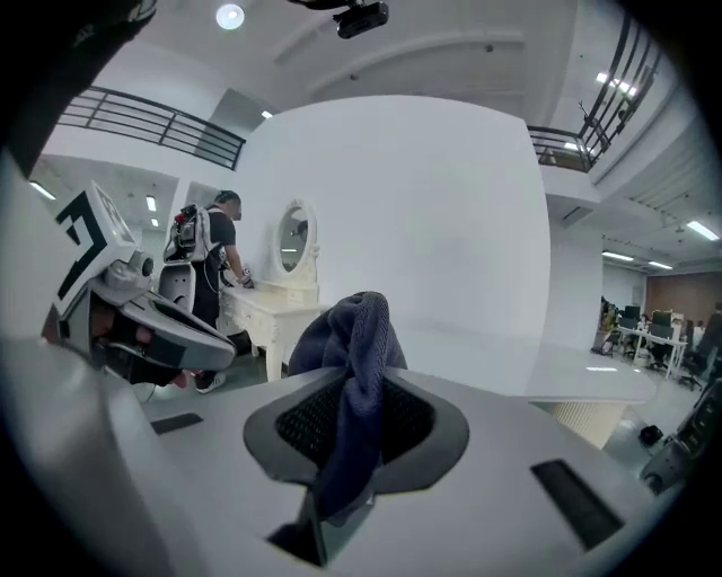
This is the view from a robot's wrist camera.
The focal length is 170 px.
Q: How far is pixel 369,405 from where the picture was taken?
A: Approx. 79 mm
